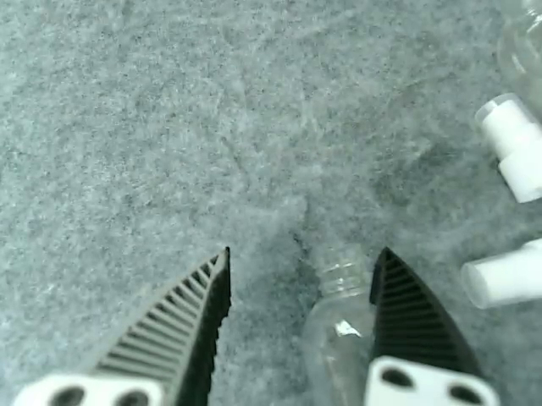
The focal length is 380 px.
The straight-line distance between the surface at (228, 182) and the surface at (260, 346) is 6 cm.
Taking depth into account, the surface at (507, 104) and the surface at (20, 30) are 22 cm apart.
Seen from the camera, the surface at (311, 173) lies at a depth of 15 cm.
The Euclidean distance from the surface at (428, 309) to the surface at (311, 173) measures 7 cm.
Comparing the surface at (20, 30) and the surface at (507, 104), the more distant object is the surface at (20, 30).
